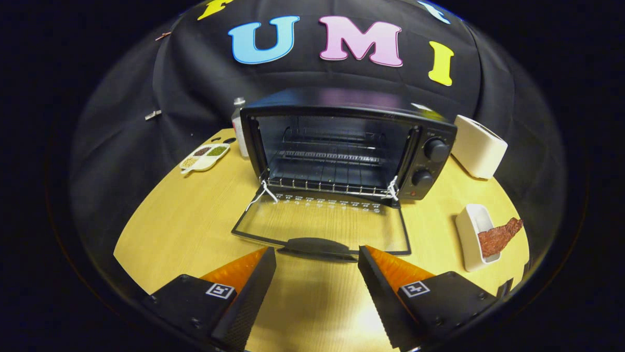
Along the viewing direction, how far away is the black toaster oven at x=341, y=144?
[A] 0.399 m
[B] 0.732 m
[C] 1.344 m
[D] 0.217 m
A

How far back from the lens is the yellow wooden table at x=186, y=232?
[A] 0.247 m
[B] 0.375 m
A

Is it pixel x=382, y=76 or pixel x=171, y=195 that's closer to the camera?
[A] pixel x=382, y=76
[B] pixel x=171, y=195
B

Tell me the distance between the camera and the door handle at x=318, y=246.
[A] 0.156 m
[B] 0.219 m
[C] 0.434 m
[D] 0.308 m
B

Can you measure the black toaster oven at x=341, y=144 to the door handle at x=318, y=246?
[A] 0.275 m
[B] 0.141 m
A

